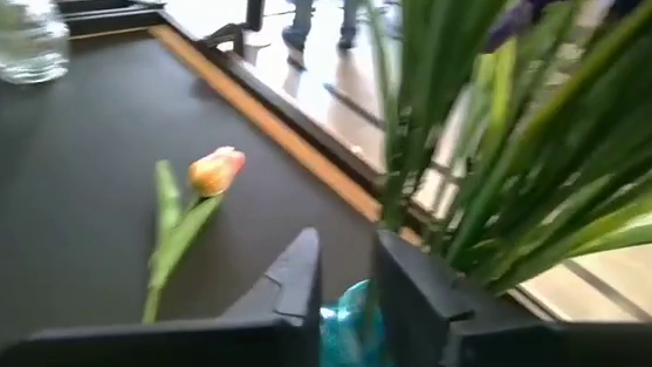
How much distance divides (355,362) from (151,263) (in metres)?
0.204

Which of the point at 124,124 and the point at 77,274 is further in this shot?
the point at 124,124

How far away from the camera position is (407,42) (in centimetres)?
10.2

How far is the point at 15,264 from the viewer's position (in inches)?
10.36

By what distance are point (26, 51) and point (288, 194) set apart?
11.70 inches

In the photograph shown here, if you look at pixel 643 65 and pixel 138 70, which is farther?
pixel 138 70

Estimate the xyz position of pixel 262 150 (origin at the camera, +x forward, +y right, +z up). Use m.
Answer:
(0.411, -0.068, 0.036)

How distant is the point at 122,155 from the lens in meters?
0.358

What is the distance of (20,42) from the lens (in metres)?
0.367

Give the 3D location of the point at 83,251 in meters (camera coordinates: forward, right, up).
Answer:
(0.282, -0.181, -0.051)

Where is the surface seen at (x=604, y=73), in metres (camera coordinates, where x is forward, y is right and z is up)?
(0.097, 0.072, 0.028)

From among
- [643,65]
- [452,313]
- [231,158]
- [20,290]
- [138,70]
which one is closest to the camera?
[452,313]

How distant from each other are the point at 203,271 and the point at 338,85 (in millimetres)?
2248

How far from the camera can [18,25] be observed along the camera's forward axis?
360 mm

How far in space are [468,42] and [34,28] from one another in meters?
0.435

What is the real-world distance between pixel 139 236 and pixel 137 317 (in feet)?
0.225

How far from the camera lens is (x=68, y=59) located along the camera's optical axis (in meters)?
0.442

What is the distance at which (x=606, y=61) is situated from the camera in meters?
0.095

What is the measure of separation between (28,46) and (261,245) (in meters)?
0.309

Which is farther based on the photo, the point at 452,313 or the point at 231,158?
the point at 231,158

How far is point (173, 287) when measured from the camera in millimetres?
279

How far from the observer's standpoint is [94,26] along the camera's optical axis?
1.600 feet

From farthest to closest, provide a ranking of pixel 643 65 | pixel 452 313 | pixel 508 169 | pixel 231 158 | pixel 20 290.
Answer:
pixel 231 158
pixel 20 290
pixel 508 169
pixel 643 65
pixel 452 313
